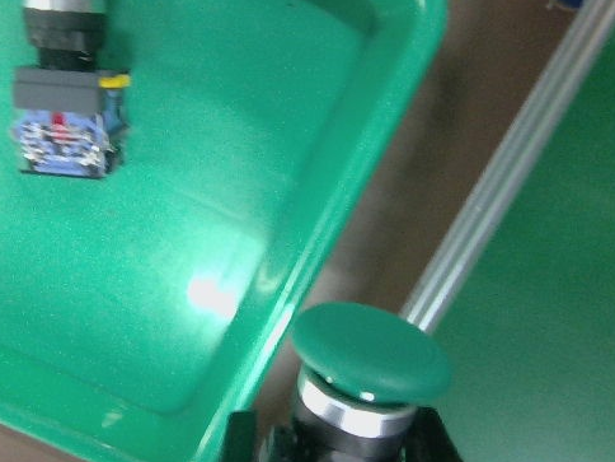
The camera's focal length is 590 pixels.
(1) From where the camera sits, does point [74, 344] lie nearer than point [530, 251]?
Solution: No.
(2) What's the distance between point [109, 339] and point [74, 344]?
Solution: 1.7cm.
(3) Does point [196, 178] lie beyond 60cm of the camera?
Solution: No.
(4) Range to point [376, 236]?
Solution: 26.0cm.
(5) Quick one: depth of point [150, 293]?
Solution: 26.5cm.
